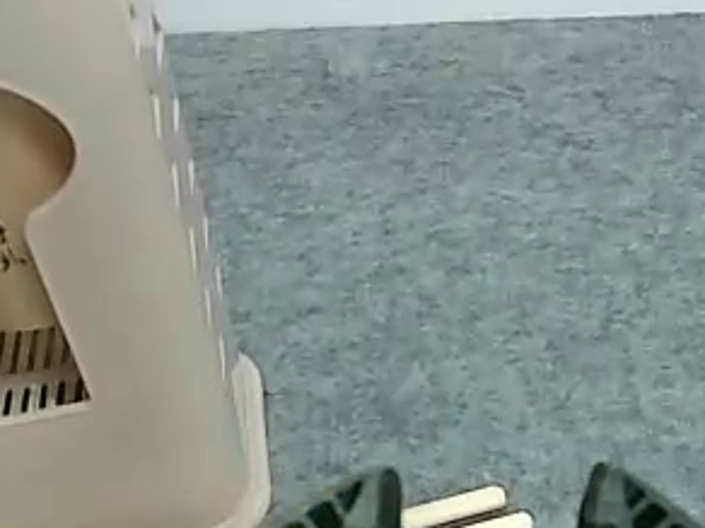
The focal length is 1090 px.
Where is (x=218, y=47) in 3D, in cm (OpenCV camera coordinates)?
(-5.5, -9.1, 46.7)

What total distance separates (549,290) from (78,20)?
180 millimetres

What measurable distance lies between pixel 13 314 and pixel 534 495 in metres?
0.127

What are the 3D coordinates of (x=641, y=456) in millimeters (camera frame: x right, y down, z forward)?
(73, 49, 268)

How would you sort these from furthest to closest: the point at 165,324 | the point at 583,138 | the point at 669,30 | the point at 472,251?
the point at 669,30, the point at 583,138, the point at 472,251, the point at 165,324

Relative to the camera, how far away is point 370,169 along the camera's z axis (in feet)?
1.257

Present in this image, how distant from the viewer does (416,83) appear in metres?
0.426

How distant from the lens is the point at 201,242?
9.78 inches

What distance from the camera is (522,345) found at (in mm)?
305

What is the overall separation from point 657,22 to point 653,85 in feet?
0.169

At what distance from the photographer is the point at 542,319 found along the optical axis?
0.312m

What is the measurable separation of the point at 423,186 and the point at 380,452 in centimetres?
11.9

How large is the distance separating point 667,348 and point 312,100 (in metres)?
0.185

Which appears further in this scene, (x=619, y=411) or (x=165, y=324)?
(x=619, y=411)

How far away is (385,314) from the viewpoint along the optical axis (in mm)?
323

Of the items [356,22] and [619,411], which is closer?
[619,411]

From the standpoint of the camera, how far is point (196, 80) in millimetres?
446

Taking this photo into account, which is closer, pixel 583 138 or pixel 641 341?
pixel 641 341

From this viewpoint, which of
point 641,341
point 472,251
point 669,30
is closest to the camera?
point 641,341

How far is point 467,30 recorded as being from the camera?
0.457m

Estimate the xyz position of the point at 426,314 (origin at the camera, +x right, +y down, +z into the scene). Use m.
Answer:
(0.022, 0.015, 0.320)

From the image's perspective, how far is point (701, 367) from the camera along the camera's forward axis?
289 mm

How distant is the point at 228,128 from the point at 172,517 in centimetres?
19.3
